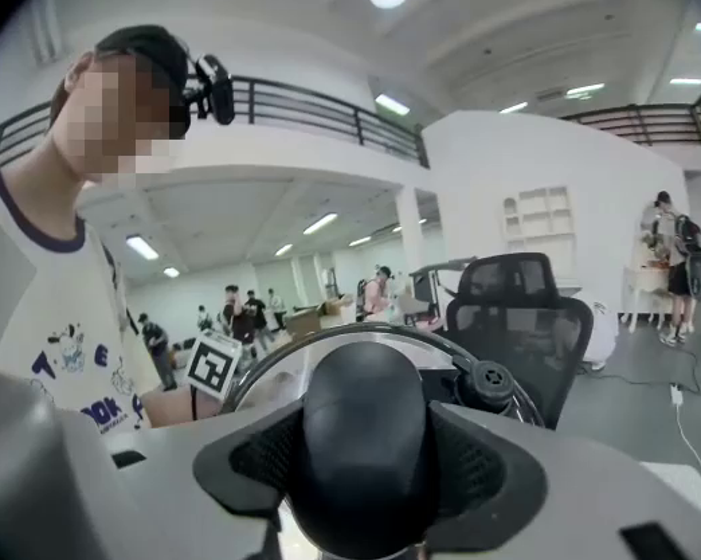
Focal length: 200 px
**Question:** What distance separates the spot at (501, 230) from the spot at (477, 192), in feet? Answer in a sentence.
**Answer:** The 3D distance between the spot at (501, 230) and the spot at (477, 192) comes to 2.6 ft.

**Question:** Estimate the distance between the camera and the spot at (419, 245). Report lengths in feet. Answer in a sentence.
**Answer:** The distance between the lens and the spot at (419, 245) is 10.7 ft.

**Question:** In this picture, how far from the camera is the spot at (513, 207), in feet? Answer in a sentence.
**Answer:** The distance between the lens and the spot at (513, 207) is 8.2 ft.

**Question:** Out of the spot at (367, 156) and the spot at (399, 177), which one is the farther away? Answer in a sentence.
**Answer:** Of the two, the spot at (367, 156) and the spot at (399, 177), the farther is the spot at (399, 177).

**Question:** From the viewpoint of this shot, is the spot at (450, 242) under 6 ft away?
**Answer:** no

